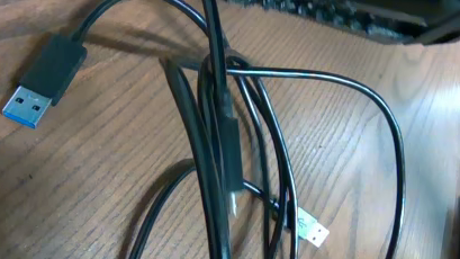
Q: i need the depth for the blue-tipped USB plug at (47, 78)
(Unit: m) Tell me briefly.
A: The blue-tipped USB plug at (47, 78) appears at a camera distance of 0.14 metres.
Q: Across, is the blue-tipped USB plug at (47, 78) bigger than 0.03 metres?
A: no
